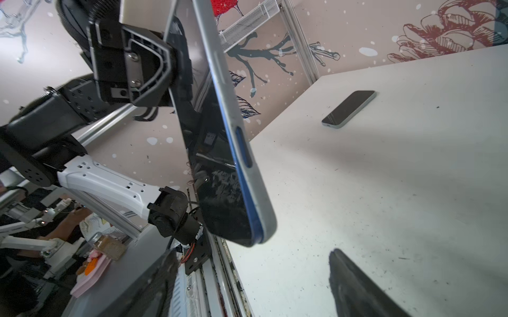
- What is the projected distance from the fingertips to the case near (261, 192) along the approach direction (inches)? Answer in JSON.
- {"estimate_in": 0.6}
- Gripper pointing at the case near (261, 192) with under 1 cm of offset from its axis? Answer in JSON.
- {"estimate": false}
